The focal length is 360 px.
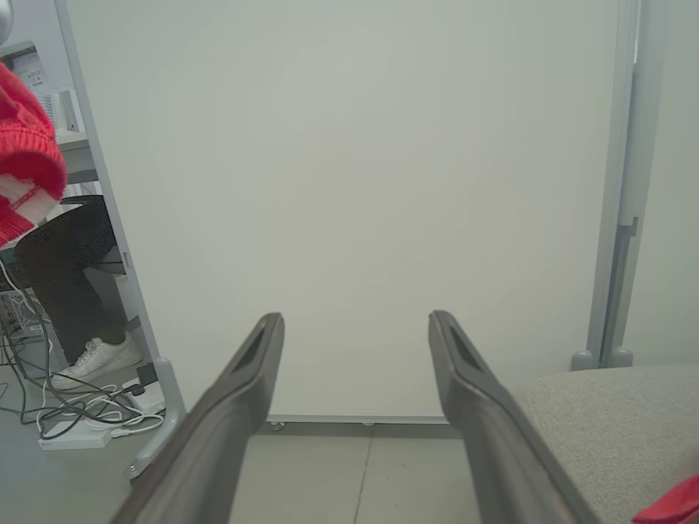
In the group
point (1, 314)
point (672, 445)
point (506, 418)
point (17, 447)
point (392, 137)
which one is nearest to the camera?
point (506, 418)

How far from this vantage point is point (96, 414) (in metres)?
1.057

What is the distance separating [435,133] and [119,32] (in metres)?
0.622

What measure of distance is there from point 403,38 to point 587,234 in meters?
0.479

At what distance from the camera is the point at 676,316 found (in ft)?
2.210

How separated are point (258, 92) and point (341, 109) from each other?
0.511 feet

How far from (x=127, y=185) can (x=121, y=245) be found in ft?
0.452

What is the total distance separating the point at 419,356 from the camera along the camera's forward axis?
0.768 meters

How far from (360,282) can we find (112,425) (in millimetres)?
849

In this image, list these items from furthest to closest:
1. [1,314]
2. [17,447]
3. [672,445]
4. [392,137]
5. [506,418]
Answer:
[1,314]
[17,447]
[392,137]
[672,445]
[506,418]

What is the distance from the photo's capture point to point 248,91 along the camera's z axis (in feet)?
2.233

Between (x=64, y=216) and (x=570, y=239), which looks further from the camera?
(x=64, y=216)

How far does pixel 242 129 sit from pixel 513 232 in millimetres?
550

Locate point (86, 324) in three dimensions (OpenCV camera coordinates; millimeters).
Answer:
(-1003, 236, 1329)

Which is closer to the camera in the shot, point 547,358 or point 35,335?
point 547,358

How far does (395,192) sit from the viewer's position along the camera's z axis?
690mm

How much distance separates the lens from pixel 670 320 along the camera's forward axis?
67.7 centimetres

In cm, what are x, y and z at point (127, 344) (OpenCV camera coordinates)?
(-90.0, 33.3, 141.2)

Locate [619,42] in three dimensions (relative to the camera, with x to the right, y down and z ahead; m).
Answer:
(0.437, -0.355, 0.584)

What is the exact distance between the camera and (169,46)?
681 millimetres

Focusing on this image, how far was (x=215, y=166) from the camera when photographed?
2.380 feet

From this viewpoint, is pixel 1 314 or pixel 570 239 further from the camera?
pixel 1 314

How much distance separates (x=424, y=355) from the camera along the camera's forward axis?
2.512ft
